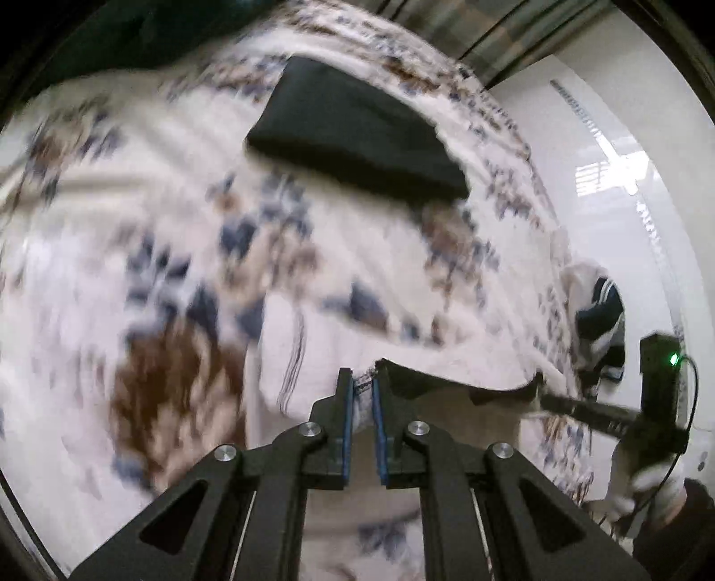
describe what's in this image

A gripper is handling a cream garment on a floral-patterned cloth, with a folded black garment further back and a second gripper held by a gloved hand on the right.

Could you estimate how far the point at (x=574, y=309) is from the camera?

20.6 inches.

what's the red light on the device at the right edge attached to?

The light is green, not red, and it's on the upper part of the black gripper device at the right.

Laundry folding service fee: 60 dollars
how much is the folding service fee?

60 dollars

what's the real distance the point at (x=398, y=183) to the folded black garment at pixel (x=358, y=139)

3.1 inches.

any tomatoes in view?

No, there aren't any tomatoes in view.

